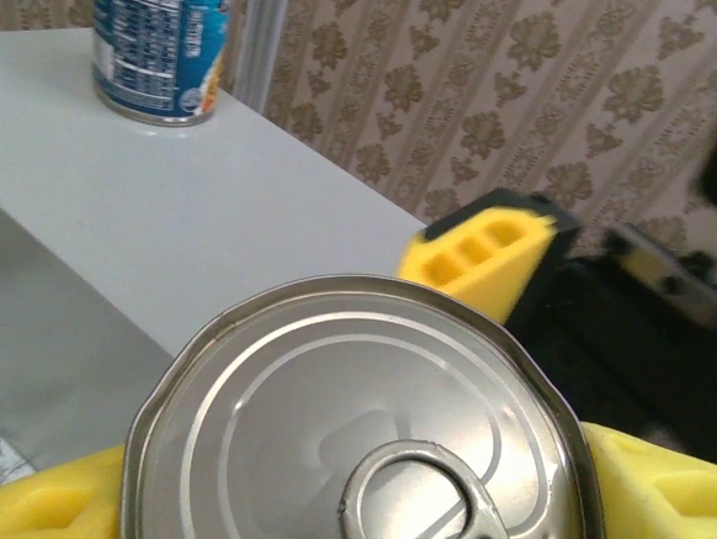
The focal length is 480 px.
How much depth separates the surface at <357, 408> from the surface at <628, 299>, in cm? 8 cm.
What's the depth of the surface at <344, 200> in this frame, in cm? 35 cm.
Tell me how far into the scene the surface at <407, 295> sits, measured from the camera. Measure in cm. 10 cm.
